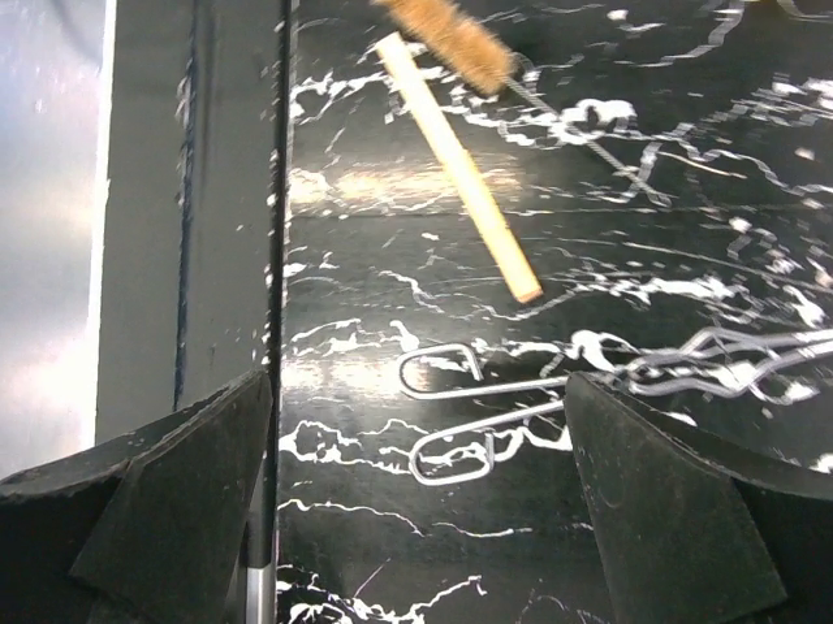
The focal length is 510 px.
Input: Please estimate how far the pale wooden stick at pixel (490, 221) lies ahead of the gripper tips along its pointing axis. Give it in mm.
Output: 135 millimetres
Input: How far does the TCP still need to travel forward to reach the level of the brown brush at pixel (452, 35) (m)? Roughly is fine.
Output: 0.23 metres
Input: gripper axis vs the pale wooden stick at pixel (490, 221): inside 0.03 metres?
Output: nope
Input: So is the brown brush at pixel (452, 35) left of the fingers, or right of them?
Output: right
